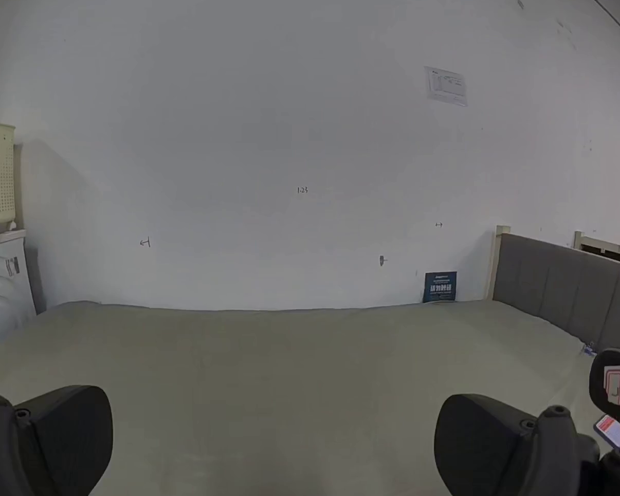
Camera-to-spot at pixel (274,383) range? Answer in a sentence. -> From the lens, the spot at pixel (274,383) is about 62.9 cm away.
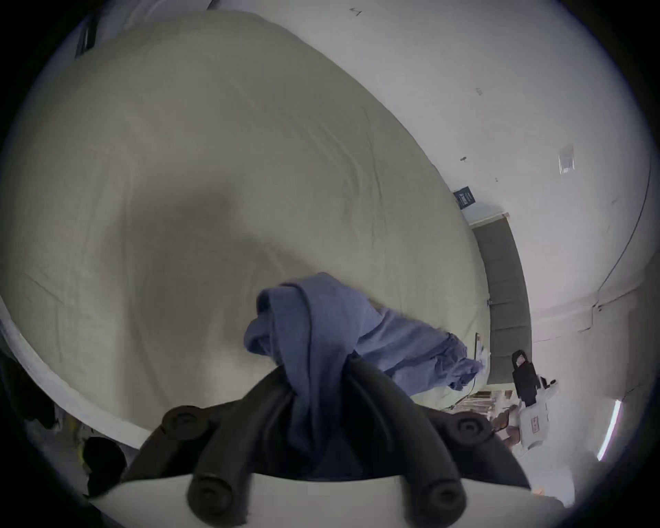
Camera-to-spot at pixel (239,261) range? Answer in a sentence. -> From the lens, the spot at pixel (239,261) is about 18.0 cm away.
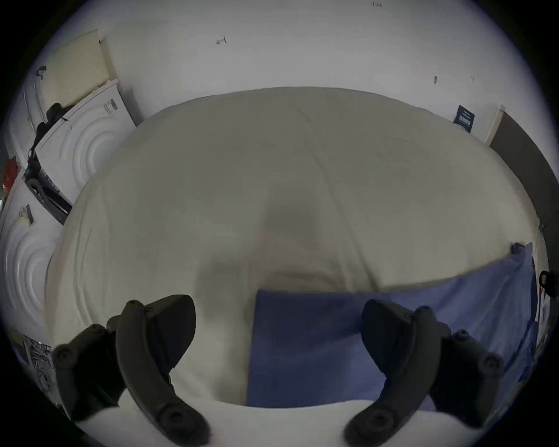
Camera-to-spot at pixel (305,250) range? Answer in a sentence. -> From the lens, the spot at pixel (305,250) is about 13.6 cm away.
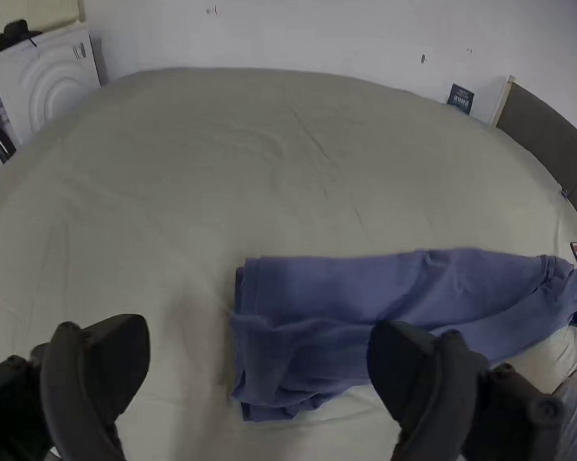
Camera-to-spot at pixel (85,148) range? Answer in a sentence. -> From the lens, the spot at pixel (85,148) is about 34.0 cm away.
